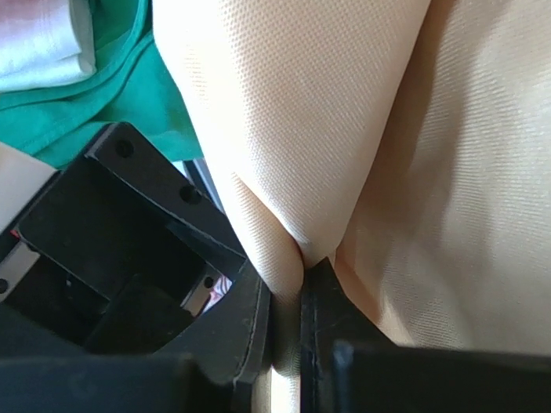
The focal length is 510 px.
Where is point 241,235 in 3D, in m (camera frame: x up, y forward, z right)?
(-0.007, 0.117, -0.008)

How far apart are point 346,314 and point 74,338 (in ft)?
0.491

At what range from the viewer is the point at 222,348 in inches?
3.08

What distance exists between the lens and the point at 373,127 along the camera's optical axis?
0.346ft

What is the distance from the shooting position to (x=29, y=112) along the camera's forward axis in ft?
1.145

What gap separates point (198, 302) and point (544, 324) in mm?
167

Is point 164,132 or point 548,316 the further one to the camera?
point 164,132

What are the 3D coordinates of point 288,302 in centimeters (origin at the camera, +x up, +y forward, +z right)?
(-2.2, 11.5, 0.3)

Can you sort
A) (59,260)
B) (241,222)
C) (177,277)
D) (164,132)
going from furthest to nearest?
(164,132) → (177,277) → (59,260) → (241,222)

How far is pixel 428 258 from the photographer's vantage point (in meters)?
0.127

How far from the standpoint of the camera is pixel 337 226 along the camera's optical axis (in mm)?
119

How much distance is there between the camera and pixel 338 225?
11.9 centimetres

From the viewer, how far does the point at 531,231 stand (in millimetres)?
99

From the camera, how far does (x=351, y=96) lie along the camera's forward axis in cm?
9.9

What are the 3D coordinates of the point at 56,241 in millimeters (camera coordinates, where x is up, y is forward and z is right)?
(-14, 200, -86)

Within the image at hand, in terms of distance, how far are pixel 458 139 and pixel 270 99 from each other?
42mm

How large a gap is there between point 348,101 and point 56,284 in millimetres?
160

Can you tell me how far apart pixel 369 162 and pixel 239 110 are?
3.2 cm

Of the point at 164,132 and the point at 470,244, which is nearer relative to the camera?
the point at 470,244

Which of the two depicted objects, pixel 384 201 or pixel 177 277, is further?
pixel 177 277

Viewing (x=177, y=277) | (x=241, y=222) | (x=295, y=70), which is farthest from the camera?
(x=177, y=277)

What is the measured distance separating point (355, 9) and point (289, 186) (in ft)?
0.124

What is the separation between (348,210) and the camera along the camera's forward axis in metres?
0.119
